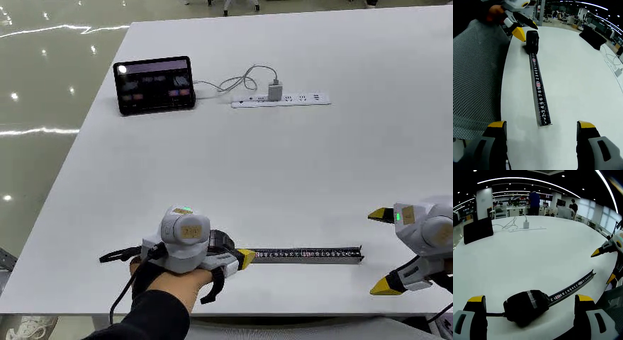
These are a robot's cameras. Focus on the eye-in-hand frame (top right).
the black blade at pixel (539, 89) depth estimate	194 millimetres.
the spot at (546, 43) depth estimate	334 millimetres.
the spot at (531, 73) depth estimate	228 millimetres.
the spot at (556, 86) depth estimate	214 millimetres.
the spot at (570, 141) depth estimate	137 millimetres.
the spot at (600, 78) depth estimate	254 millimetres.
